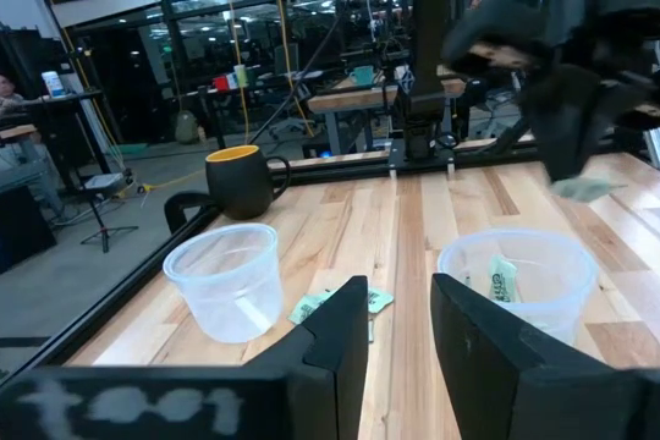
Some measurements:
1. Does hugging the left side of the frame give more or less clearance from the pale green packet at <501, 268> than hugging the right side?
[1] more [2] less
1
2. To bring the cup at <243, 246> horizontally closer to the pale green packet at <501, 268>, is moving it rightward in the image the wrong way?
[1] yes [2] no
2
3. Suppose the picture were reflected as in a mirror. Where would the gripper sit relative to the cup at <243, 246>, left or right?
[1] right [2] left
2
4. In a camera frame with z pointing forward, is the z-offset from the pale green packet at <501, 268> to the cup at <243, 246> negative or positive?
[1] negative [2] positive
2
